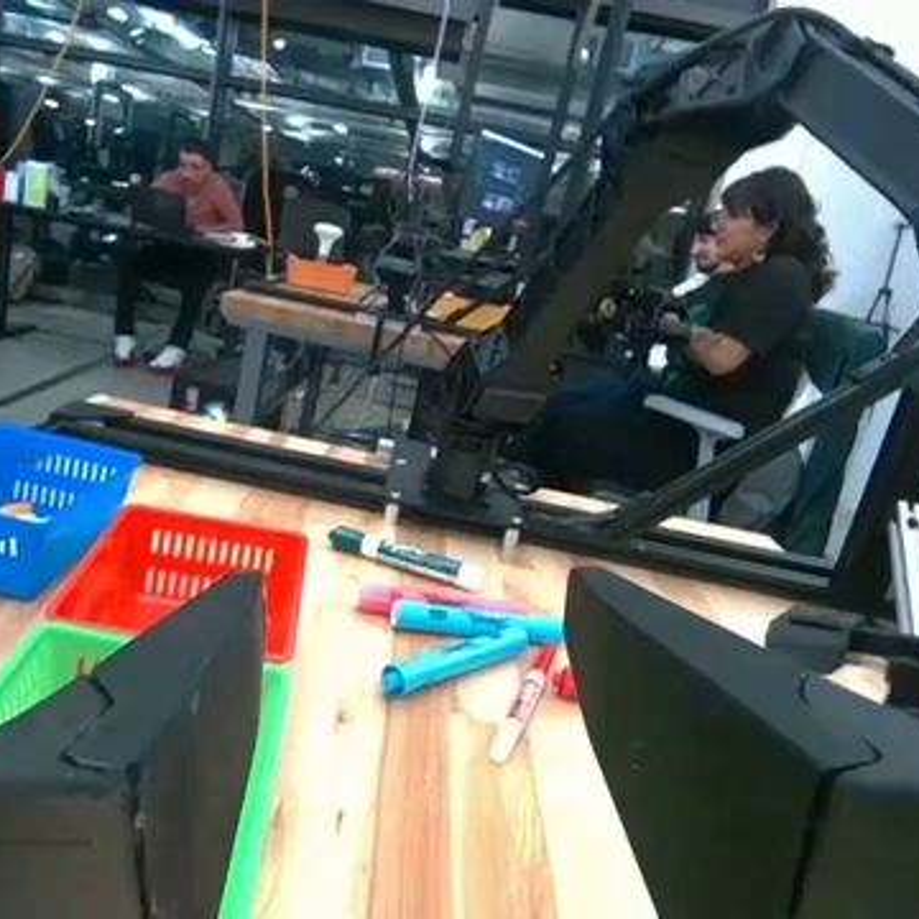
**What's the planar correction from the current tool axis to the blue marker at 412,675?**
Right by 1.0 in, down by 8.4 in.

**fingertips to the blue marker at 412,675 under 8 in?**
Nope.

